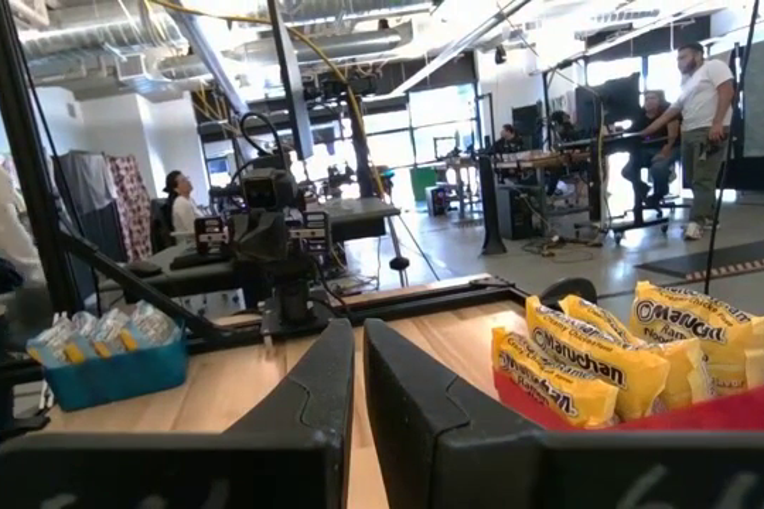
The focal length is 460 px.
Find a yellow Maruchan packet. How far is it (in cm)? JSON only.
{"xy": [565, 388], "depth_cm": 33.0}
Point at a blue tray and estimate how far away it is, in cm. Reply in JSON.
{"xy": [96, 382], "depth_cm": 61.6}
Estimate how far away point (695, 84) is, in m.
3.804
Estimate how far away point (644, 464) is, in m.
0.036
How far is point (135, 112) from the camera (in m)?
5.227
